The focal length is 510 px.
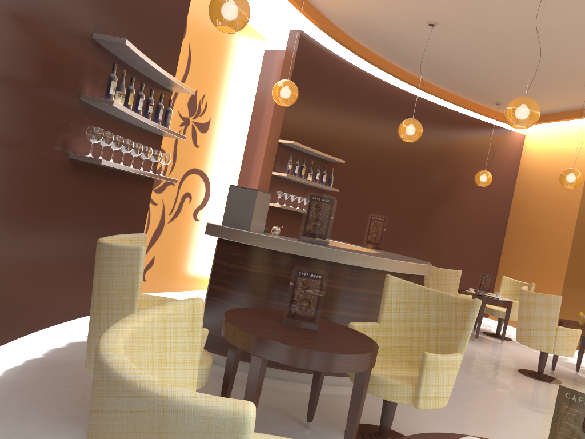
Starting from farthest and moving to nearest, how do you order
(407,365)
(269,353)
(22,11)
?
(407,365), (22,11), (269,353)

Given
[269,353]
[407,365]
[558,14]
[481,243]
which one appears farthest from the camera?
[481,243]

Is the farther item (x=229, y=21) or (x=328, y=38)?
(x=328, y=38)

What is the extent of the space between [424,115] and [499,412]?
586 cm

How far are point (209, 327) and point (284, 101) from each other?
2.74 meters

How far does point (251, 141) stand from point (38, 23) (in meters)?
5.14

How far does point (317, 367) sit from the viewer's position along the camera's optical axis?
240cm

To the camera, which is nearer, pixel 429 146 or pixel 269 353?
pixel 269 353

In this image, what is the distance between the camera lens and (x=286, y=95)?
5.58 meters

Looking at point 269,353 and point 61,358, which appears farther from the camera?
point 61,358

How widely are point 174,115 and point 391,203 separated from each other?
425 cm

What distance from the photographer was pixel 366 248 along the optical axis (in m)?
5.78

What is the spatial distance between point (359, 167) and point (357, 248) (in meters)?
2.69

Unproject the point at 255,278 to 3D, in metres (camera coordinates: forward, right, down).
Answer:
(3.99, -0.29, 0.47)

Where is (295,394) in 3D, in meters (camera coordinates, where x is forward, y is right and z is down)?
(3.74, 0.02, 1.29)

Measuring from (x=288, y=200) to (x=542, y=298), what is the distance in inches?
137

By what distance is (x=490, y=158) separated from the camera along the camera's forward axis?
32.0 feet

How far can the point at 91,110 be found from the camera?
378 centimetres

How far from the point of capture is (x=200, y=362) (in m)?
2.56

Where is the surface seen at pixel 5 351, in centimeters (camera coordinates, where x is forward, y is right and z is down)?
(343, -194, 89)

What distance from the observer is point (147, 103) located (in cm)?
436

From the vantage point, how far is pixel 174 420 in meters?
0.68

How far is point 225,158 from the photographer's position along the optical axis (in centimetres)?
717
